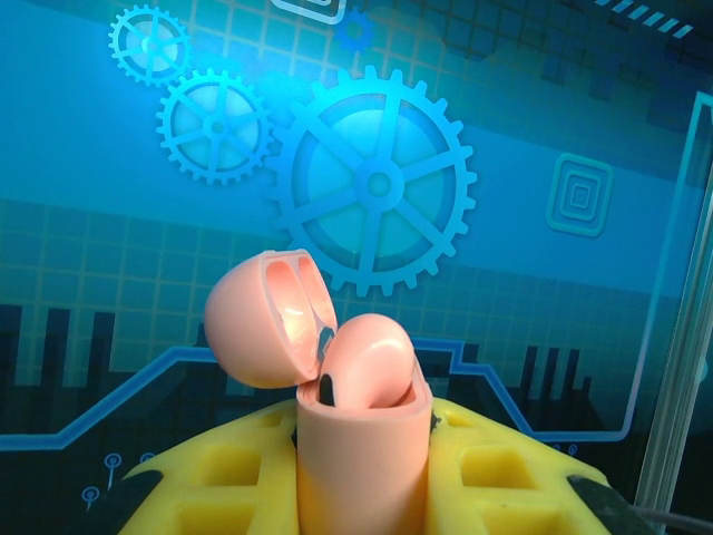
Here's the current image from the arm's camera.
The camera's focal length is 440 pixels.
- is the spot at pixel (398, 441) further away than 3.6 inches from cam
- no
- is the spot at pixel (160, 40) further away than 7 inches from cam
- yes
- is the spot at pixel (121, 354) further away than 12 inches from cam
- yes
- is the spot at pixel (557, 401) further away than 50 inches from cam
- no
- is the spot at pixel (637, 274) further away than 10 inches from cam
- yes
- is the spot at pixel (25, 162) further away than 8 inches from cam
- yes
